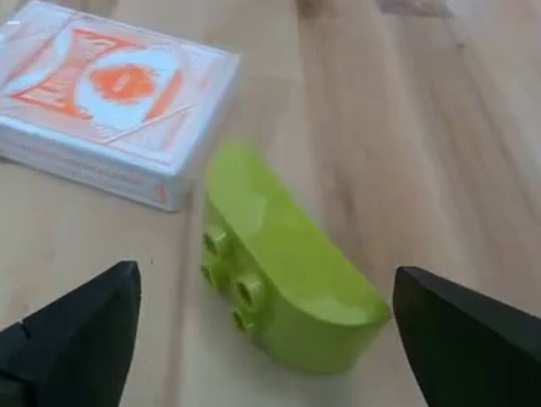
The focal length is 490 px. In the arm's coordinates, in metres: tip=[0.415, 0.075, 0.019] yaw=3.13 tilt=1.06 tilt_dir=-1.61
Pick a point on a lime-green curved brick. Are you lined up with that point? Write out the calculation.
Lime-green curved brick: at (286, 277)
Where the gripper would land if it went straight down: (268, 292)
Offset right in the image ≈ 0.004 m
Offset up in the image ≈ 0.002 m
Image right, in the arm's axes = (cos(yaw), sin(yaw)) = (cos(3.13), sin(3.13)) = (-1.000, 0.012)
Image up, in the arm's axes = (-sin(yaw), cos(yaw)) = (-0.012, -1.000)
Move = offset right × image right + offset up × image up = 0.004 × (-1.000, 0.012) + 0.002 × (-0.012, -1.000) = (-0.004, -0.002) m
New position = tip + move = (0.415, 0.075) + (-0.004, -0.002) = (0.411, 0.073) m
Length of the move = √((-0.004)² + (-0.002)²) = 0.004 m
Lined up (within 0.02 m)? 0.004 < 0.02, so yes
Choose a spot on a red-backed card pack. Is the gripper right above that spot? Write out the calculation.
Red-backed card pack: at (85, 98)
Where the gripper would land if it went straight down: (268, 292)
Offset right in the image ≈ -0.057 m
Offset up in the image ≈ 0.076 m
Image right, in the arm's axes = (cos(yaw), sin(yaw)) = (cos(3.13), sin(3.13)) = (-1.000, 0.012)
Image up, in the arm's axes = (-sin(yaw), cos(yaw)) = (-0.012, -1.000)
Move = offset right × image right + offset up × image up = -0.057 × (-1.000, 0.012) + 0.076 × (-0.012, -1.000) = (0.056, -0.077) m
New position = tip + move = (0.415, 0.075) + (0.056, -0.077) = (0.471, -0.002) m
Length of the move = √(0.056² + (-0.077)²) = 0.095 m
Lined up (within 0.02 m)? 0.095 ≥ 0.02, so no
